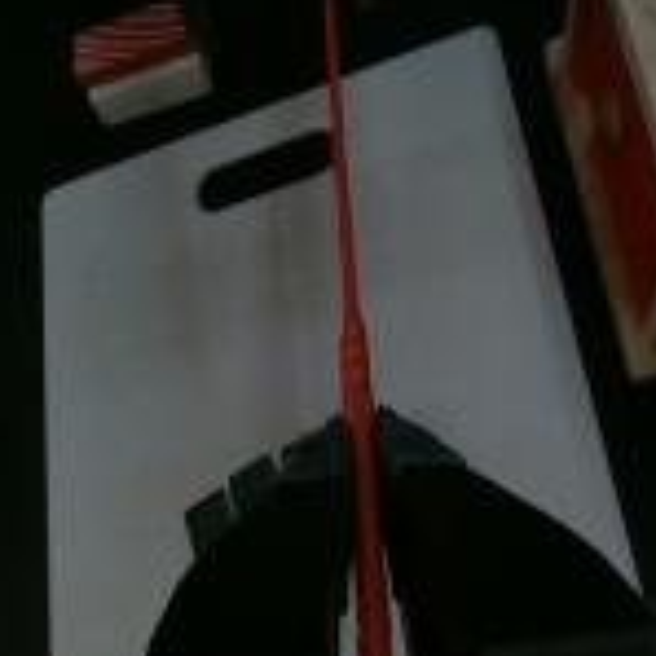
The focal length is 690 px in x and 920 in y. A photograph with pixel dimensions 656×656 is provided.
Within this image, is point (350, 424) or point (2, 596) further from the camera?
point (2, 596)

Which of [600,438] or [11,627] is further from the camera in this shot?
[11,627]

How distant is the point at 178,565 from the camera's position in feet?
1.112

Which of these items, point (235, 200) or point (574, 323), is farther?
point (235, 200)

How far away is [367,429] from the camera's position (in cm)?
13.4

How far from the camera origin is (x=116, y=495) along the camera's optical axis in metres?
0.359

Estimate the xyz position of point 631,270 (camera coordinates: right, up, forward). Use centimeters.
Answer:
(13.9, 2.0, 31.5)

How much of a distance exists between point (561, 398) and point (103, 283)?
10.22 inches

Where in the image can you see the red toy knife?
(350, 336)

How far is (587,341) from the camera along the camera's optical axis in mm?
335

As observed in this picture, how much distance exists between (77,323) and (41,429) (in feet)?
0.163

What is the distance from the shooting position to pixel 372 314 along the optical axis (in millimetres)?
362

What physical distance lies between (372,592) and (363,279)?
26.7 cm

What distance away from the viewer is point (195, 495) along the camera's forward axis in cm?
34.9

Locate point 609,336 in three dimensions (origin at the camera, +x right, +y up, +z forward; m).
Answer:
(0.137, -0.003, 0.333)

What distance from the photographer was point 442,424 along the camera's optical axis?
33.5 cm

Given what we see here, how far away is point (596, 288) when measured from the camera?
13.48 inches

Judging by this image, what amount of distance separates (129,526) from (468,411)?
178 mm
